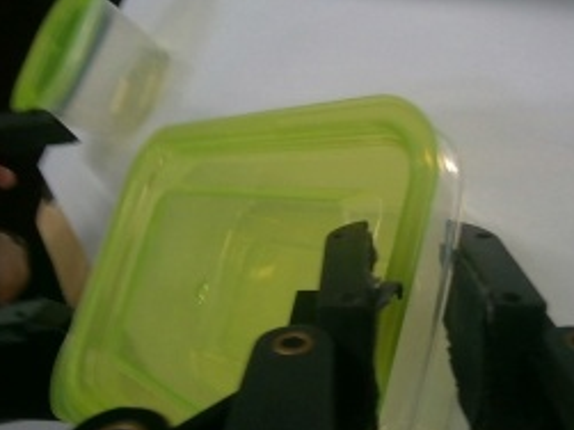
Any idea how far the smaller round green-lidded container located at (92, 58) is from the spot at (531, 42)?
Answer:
26.5 cm
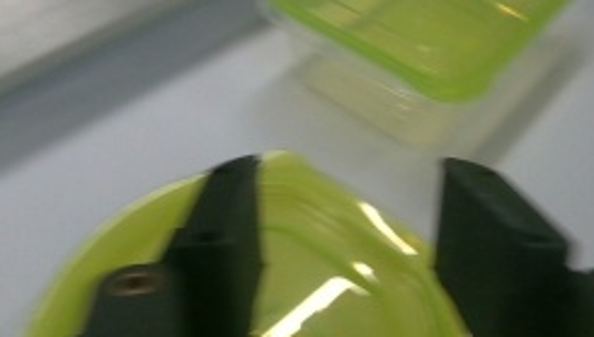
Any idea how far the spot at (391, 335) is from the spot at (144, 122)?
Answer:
15.3 cm
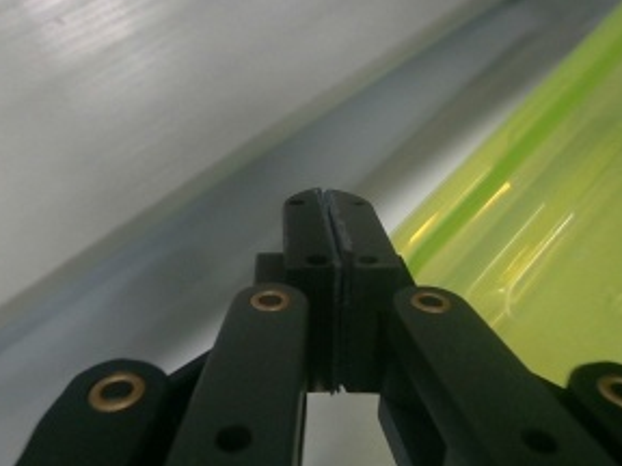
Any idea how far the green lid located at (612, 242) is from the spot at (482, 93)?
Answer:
7.1 cm
